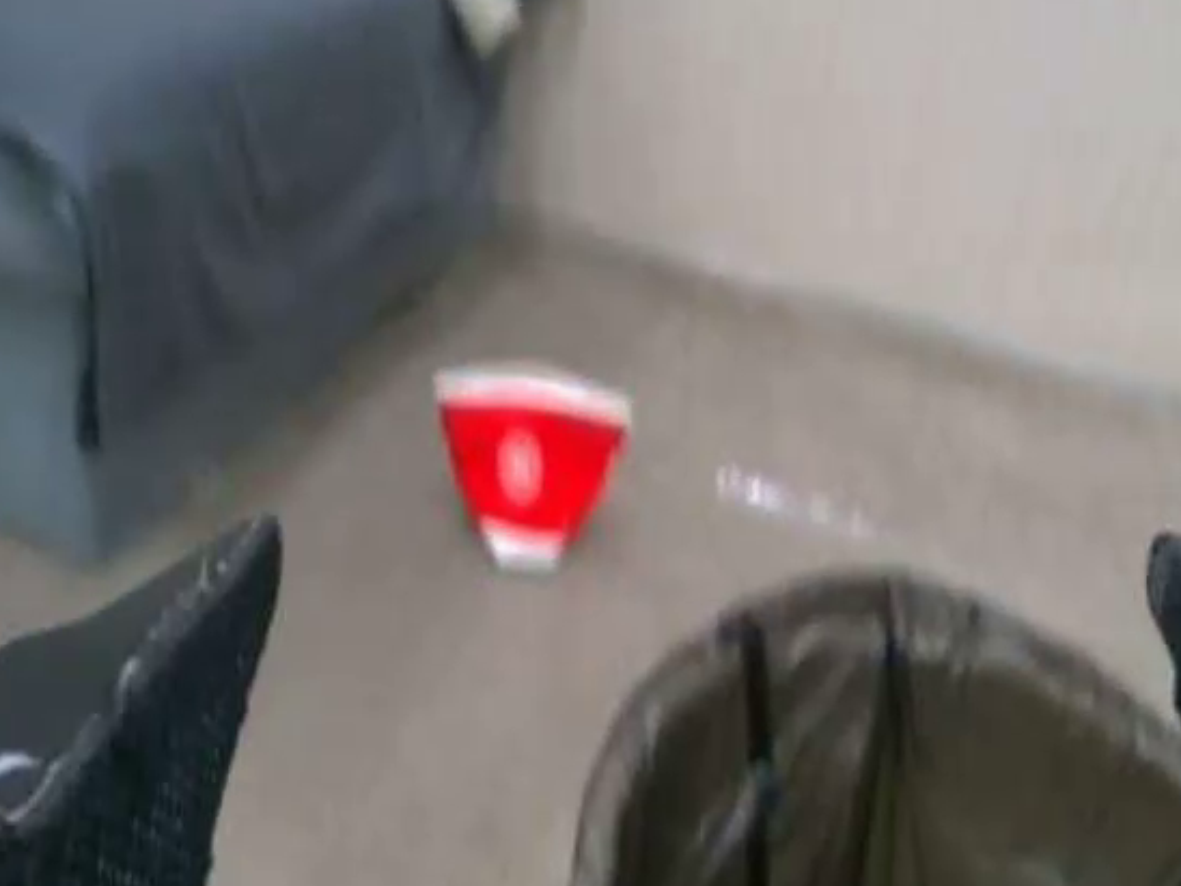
- Does the red paper bowl at 535,436 measure less than 18 centimetres from side to side?
- yes
- Let me know the depth of the red paper bowl at 535,436.
- The camera sees the red paper bowl at 535,436 at a depth of 83.9 centimetres.
